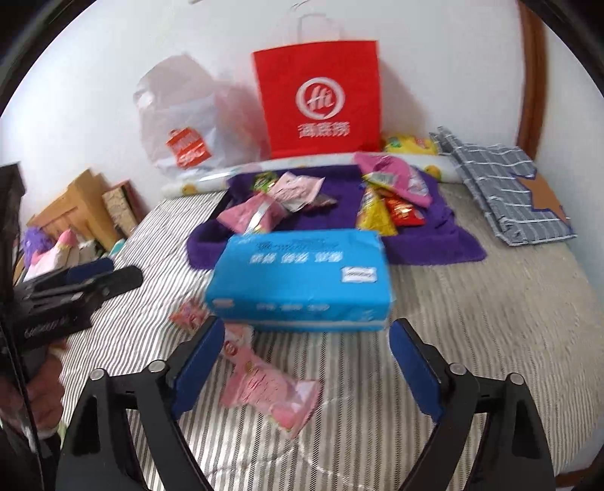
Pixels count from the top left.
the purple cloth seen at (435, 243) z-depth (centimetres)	23.1
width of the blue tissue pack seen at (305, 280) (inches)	3.7
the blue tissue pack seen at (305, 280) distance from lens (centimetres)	18.1
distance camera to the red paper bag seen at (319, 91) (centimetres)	34.5
